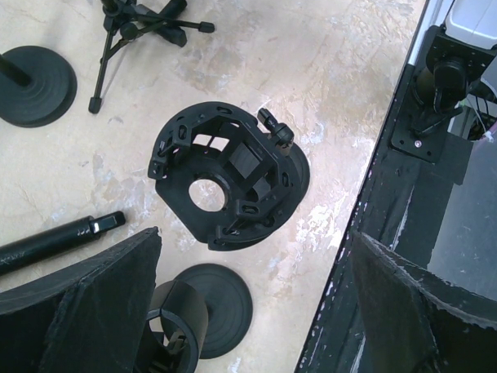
Which of the image's two halves, right or left, should you print if you want the part of the small black tripod stand at (126, 13) out of the print?
right
Where should a robot be, right or left of the small black tripod stand at (126, 13), to push it away from the side edge of the picture it's nearest?
left
